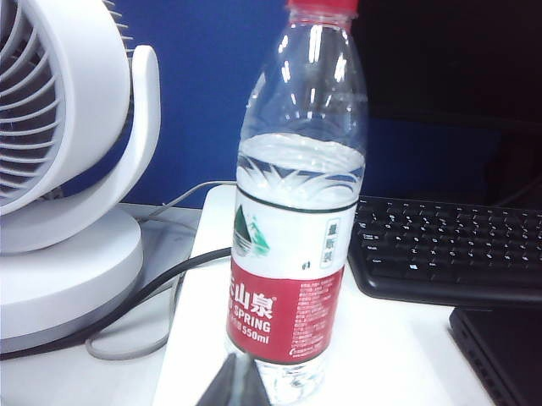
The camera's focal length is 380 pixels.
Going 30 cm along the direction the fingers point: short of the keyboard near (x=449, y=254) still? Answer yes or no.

No

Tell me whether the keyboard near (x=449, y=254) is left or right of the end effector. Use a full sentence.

Relative to the end effector, the keyboard near (x=449, y=254) falls on the right.

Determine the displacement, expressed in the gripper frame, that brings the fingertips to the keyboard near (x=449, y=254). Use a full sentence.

The hand-frame displacement from the fingertips to the keyboard near (x=449, y=254) is 16.7 cm to the right, 13.7 cm down and 23.0 cm forward.

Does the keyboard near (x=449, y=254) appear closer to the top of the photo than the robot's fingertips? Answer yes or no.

Yes.

